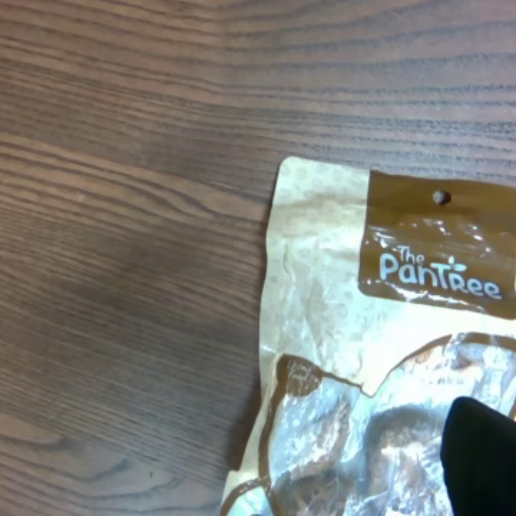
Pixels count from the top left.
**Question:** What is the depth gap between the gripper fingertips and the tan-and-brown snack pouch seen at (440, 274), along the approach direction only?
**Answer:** ~0.114 m

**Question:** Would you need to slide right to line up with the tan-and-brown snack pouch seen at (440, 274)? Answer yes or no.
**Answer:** Yes

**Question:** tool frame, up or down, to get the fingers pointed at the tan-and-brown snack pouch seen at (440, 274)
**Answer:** Down

